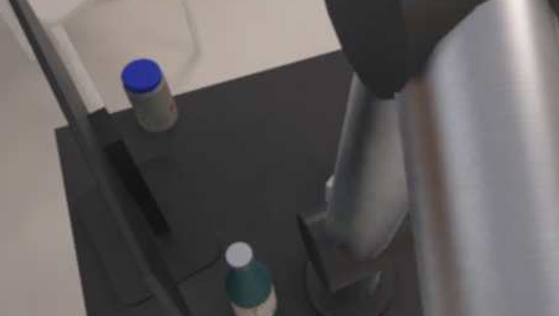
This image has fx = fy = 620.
Tell me how far it is between the jar near (150, 95) and the point at (142, 60). [inches] -> approx. 2.4 in
Next, the distance between the bottle near (250, 289) and the point at (168, 207). [inches] -> approx. 11.4 in
I'm trying to tell which is farther from the camera, the bottle near (250, 289) or the jar near (150, 95). -> the jar
How far off is the point at (142, 60) from whoever took this picture in inches? -> approx. 39.9 in
Based on this photo, what's the distance between the point at (45, 176) and the point at (202, 279) in inches? -> approx. 42.1 in
Need the camera-distance difference: the point at (45, 176) minus the point at (168, 207). [inches] -> approx. 33.3 in
Which object lies further away from the lens, the point at (371, 61) or the point at (146, 212)? -> the point at (146, 212)
Now determine: the point at (202, 279) or the point at (453, 107), which is farther from the camera? -> the point at (202, 279)
